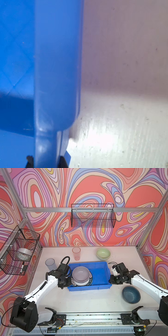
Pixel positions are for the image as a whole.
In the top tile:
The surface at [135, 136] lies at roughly 0.166 meters from the camera.
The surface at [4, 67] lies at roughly 0.166 meters from the camera.
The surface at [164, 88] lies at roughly 0.155 meters from the camera.
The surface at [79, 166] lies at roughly 0.181 meters from the camera.
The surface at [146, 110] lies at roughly 0.160 meters from the camera.
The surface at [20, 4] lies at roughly 0.150 meters from the camera.
